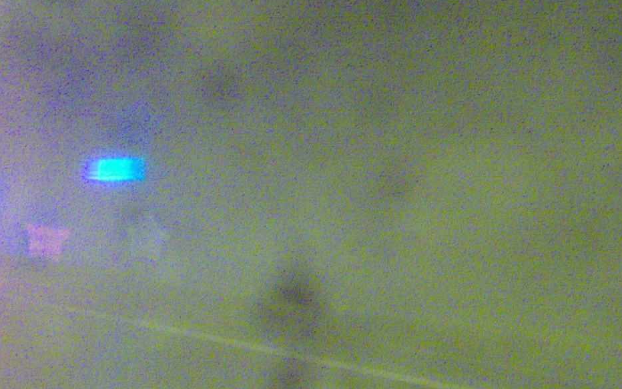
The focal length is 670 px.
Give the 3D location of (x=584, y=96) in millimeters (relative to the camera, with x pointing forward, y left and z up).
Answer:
(5877, -2156, 785)

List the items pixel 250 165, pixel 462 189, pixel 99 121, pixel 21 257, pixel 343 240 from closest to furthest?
pixel 462 189, pixel 343 240, pixel 250 165, pixel 99 121, pixel 21 257

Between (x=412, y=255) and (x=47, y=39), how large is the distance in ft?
19.9

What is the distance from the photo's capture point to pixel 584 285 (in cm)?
581

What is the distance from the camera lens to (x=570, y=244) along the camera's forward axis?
593 cm

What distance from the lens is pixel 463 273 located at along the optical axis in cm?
629

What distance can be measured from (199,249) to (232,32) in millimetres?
2499

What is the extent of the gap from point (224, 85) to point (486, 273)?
11.3ft

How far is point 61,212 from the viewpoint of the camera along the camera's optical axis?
9089 millimetres

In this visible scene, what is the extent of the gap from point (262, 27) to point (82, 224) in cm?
377

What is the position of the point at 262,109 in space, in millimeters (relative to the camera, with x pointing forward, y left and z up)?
(7356, 543, 908)

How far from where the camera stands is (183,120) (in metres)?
8.00

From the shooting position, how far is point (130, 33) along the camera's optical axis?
8.33m

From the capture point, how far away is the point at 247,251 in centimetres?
743

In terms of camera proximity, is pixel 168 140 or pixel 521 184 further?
pixel 168 140

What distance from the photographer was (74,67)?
8887mm

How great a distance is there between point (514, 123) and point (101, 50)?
5.31 metres

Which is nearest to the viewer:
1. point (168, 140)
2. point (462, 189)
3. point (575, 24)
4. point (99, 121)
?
point (575, 24)

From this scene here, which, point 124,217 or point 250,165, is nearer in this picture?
point 250,165

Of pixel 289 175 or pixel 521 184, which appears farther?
pixel 289 175

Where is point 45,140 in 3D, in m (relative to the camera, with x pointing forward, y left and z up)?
(9.39, 3.94, 0.77)

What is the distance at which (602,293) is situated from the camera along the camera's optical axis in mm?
5724

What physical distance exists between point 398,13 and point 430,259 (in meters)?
2.26
